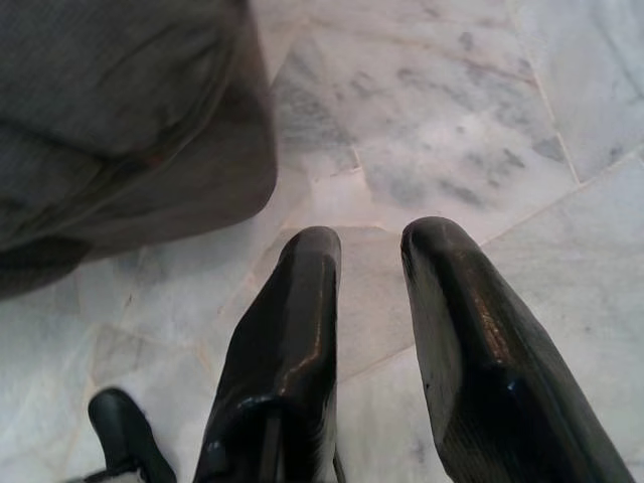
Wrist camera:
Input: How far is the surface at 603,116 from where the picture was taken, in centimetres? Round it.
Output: 67 cm
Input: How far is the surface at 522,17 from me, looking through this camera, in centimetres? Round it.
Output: 67 cm
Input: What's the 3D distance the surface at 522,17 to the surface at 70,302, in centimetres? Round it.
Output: 87 cm
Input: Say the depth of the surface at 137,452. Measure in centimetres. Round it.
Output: 61 cm
